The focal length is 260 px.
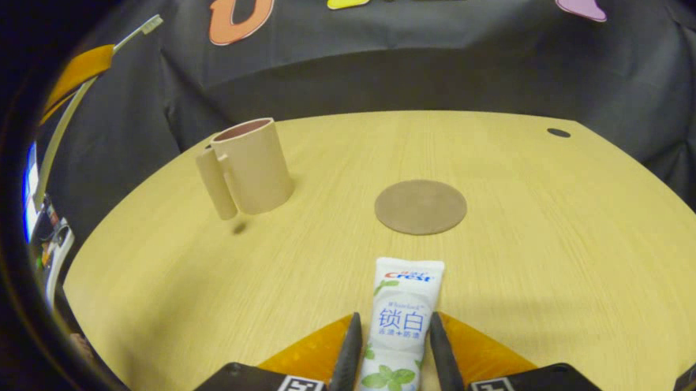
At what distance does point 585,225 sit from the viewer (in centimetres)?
17.1

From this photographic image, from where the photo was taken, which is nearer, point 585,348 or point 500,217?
point 585,348

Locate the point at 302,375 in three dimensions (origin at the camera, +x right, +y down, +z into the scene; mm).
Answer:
(-24, 79, 75)

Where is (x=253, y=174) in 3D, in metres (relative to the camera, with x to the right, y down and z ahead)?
(-0.102, -0.026, 0.256)

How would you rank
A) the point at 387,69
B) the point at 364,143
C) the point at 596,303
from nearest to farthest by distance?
the point at 596,303
the point at 364,143
the point at 387,69

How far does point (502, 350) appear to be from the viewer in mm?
75

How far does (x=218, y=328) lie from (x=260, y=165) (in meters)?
0.183

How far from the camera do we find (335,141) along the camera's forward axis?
0.450 meters

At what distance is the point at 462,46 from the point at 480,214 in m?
0.453

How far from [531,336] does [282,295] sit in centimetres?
18.4

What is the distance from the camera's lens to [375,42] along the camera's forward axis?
477mm

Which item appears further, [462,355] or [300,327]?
[300,327]

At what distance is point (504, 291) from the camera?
0.142 m

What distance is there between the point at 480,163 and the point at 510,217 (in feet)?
0.422

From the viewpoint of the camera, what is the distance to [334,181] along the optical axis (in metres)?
0.319

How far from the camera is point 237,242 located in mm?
244

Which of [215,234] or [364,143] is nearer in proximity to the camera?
[215,234]

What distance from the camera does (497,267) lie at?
0.163m

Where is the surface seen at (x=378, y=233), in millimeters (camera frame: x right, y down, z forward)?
(27, 39, 223)

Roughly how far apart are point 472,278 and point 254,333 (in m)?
0.170

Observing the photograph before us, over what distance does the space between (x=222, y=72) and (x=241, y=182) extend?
0.636 meters

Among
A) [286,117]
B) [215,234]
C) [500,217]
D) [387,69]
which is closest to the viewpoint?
[500,217]

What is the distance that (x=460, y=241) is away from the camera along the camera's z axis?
19.5 cm
